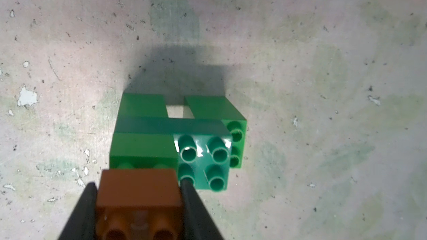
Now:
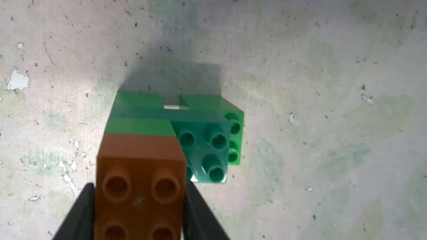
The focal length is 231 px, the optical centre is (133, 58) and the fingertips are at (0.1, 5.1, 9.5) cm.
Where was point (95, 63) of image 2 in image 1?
[100, 77]
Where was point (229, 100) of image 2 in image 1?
[233, 105]
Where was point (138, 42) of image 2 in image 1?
[141, 55]
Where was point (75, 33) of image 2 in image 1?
[78, 50]
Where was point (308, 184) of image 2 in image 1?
[310, 181]
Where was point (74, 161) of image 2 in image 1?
[86, 166]
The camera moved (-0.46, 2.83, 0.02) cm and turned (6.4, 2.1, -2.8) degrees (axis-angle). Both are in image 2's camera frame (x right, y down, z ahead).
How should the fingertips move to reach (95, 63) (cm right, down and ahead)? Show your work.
Match in image 1: (100, 77)
Lens distortion: small
Corrected for the turn = (100, 77) rotated by (-6.4, -2.1, 2.8) degrees = (89, 102)
Disparity in y = 102 - 63 = 39 px
Pixels from centre = 102 - 58 = 44 px
Depth = (focal length * move down - pixels from centre * move ahead) / disparity = (231 * 2.83 - 44 * 0.02) / 39 = (653.73 - 0.88) / 39 = 652.85 / 39 = 16.7 cm
Right of the camera = (x - centre x) * depth / focal length = (95 - 133) * 16.7 / 231 = -2.7 cm
Down from the camera = (y - centre y) * depth / focal length = (63 - 58) * 16.7 / 231 = 0.4 cm
From the fingertips = (right, down, depth) - fingertips = (-2.7, 0.4, 16.7) - (0.1, 5.1, 9.5) = (-2.8, -4.7, 7.2) cm
Between the fingers? no
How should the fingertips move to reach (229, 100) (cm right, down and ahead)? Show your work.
Match in image 1: (233, 105)
Lens distortion: small
Corrected for the turn = (233, 105) rotated by (-6.4, -2.1, 2.8) degrees = (223, 136)
Disparity in y = 136 - 100 = 36 px
Pixels from centre = 136 - 58 = 78 px
Depth = (focal length * move down - pixels from centre * move ahead) / disparity = (231 * 2.83 - 78 * 0.02) / 36 = (653.73 - 1.56) / 36 = 652.17 / 36 = 18.1 cm
Right of the camera ≈ 7.5 cm
Down from the camera ≈ 3.0 cm
From the fingertips = (right, down, depth) - fingertips = (7.5, 3.0, 18.1) - (0.1, 5.1, 9.5) = (7.4, -2.1, 8.6) cm
Between the fingers? no
